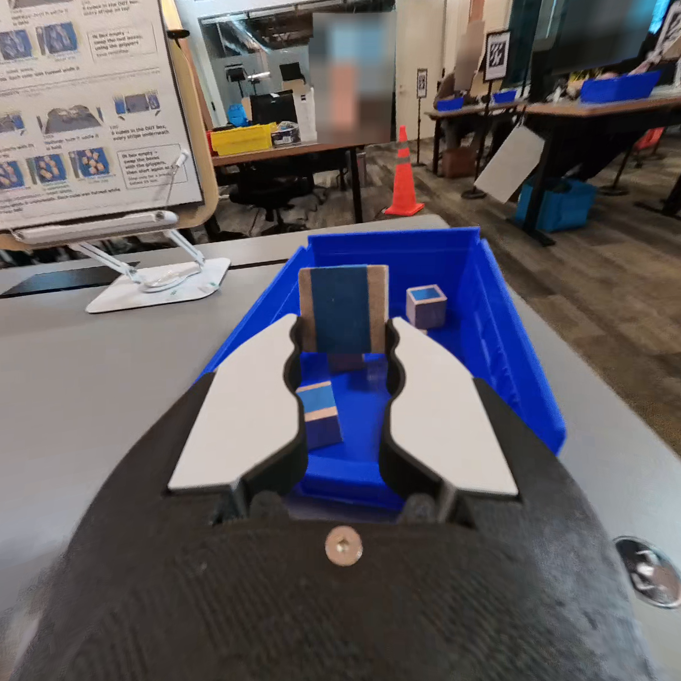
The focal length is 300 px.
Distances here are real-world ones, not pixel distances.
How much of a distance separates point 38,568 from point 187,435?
0.27 m

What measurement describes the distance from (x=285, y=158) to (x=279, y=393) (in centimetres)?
196.4

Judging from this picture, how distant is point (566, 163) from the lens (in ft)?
6.70

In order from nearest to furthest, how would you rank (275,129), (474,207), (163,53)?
(163,53), (275,129), (474,207)

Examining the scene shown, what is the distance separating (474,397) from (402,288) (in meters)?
0.34

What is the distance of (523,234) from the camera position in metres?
2.22

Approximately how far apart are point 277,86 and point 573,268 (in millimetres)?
5161

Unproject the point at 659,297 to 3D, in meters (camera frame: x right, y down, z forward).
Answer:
(1.582, -0.215, 1.461)

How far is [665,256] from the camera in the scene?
1.74 metres

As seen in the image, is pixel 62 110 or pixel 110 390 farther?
pixel 62 110

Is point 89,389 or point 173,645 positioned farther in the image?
point 89,389

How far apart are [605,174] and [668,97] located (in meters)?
2.12

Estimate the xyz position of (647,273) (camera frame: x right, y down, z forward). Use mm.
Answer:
(1697, -368, 1627)

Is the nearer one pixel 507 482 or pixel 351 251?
pixel 507 482

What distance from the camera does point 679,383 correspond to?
1073 mm

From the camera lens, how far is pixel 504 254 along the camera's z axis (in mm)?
2002

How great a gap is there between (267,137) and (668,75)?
218.0 cm

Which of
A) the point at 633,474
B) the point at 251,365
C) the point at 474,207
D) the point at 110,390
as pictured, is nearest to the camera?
the point at 251,365

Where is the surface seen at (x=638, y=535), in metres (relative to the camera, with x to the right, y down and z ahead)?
(0.191, 0.124, 0.190)

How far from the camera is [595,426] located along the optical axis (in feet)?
0.82

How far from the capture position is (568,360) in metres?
0.31

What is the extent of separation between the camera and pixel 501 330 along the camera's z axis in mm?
233

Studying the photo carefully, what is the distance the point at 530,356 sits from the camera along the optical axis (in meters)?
0.19
